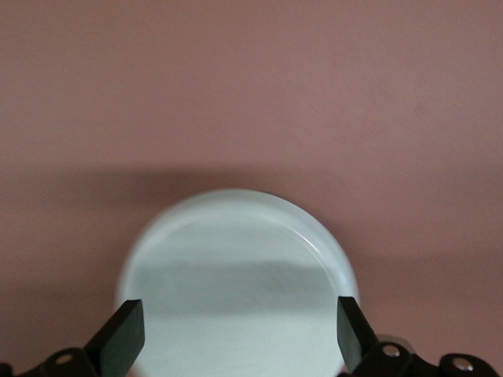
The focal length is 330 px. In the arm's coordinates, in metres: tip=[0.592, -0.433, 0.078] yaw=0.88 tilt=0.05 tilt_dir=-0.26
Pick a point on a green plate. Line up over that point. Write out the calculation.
Green plate: pixel (234, 261)
Where the gripper would land: (245, 252)
Error right in the picture ≈ -0.008 m
Error up in the picture ≈ -0.007 m
Picture right, in the arm's axes = (cos(yaw), sin(yaw)) = (cos(0.88), sin(0.88)) = (0.637, 0.771)
Picture up, in the arm's axes = (-sin(yaw), cos(yaw)) = (-0.771, 0.637)
Move = error right × picture right + error up × picture up = -0.008 × (0.637, 0.771) + (-0.007) × (-0.771, 0.637) = (0.000, -0.011) m
Goal = tip + move = (0.592, -0.433) + (0.000, -0.011) = (0.592, -0.444) m
Distance to move = √(0.000² + (-0.011)²) = 0.011 m
Lined up before moving (within 0.02 m)? 0.011 < 0.02, so yes
